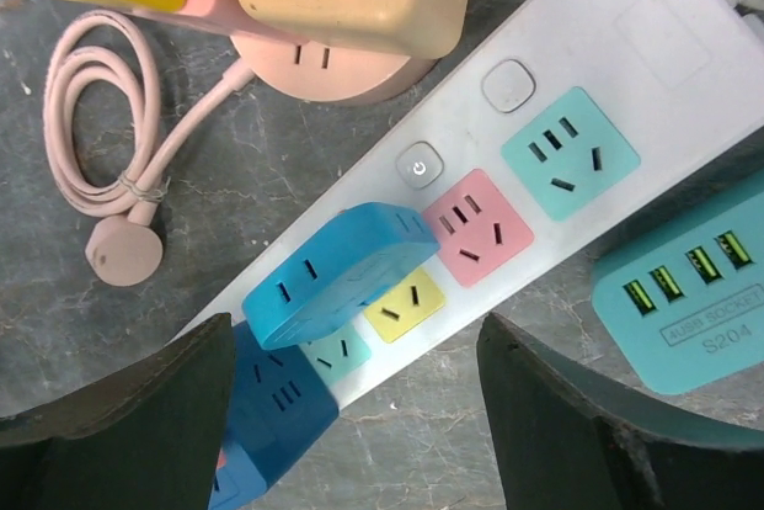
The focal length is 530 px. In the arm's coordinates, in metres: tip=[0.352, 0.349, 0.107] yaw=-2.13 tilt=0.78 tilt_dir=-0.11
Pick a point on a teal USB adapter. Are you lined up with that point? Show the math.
Teal USB adapter: at (753, 277)
Where the gripper would land if lowered vertically: (424, 275)
Offset right in the image ≈ 0.109 m
Offset up in the image ≈ 0.009 m
Image right, in the arm's axes = (cos(yaw), sin(yaw)) = (cos(-2.13), sin(-2.13)) = (-0.531, -0.848)
Image up, in the arm's axes = (-sin(yaw), cos(yaw)) = (0.848, -0.531)
Move = offset right × image right + offset up × image up = 0.109 × (-0.531, -0.848) + 0.009 × (0.848, -0.531) = (-0.050, -0.097) m
New position = tip + move = (0.352, 0.349) + (-0.050, -0.097) = (0.302, 0.252) m
Length of the move = √((-0.050)² + (-0.097)²) = 0.109 m
Lined up (within 0.02 m)? 0.109 ≥ 0.02, so no
